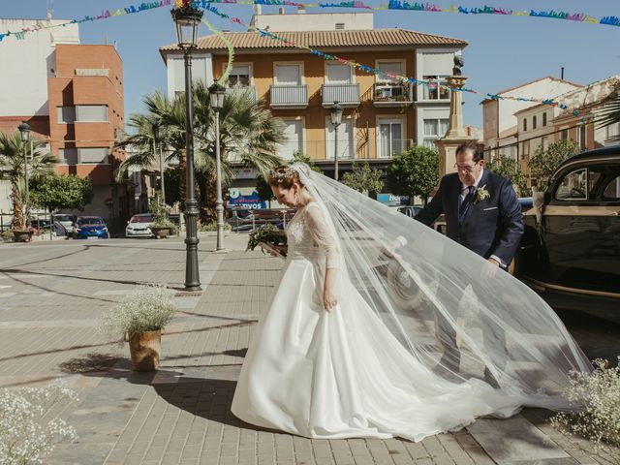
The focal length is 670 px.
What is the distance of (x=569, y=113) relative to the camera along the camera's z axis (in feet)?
35.5

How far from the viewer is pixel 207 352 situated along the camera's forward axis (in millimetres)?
7254

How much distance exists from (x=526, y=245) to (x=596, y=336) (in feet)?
4.28

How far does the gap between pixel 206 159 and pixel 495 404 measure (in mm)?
25435

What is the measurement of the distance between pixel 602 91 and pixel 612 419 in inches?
268

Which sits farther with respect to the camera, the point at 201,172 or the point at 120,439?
the point at 201,172

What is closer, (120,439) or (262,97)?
(120,439)

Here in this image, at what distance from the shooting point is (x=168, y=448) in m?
4.45

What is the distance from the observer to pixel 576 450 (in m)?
4.21

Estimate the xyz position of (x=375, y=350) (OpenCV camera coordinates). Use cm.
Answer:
(48, 86, 488)

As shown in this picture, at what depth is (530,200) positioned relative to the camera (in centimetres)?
1111

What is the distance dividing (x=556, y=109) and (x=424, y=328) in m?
56.6

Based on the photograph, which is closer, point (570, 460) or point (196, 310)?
point (570, 460)

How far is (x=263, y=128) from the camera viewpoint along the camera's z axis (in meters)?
31.7

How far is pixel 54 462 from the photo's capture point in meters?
4.17

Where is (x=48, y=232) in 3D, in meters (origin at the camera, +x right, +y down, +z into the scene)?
(-14.41, -0.03, 36.94)

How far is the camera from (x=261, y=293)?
11.7 meters

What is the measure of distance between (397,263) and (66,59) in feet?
168

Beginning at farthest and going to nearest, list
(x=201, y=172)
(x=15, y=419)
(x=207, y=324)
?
(x=201, y=172) > (x=207, y=324) > (x=15, y=419)

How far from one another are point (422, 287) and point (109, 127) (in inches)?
1866

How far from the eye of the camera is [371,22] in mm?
51094

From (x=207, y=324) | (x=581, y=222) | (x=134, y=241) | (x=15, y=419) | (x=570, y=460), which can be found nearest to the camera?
(x=15, y=419)

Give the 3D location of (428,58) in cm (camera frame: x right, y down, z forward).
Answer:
(791, -1159, 4462)
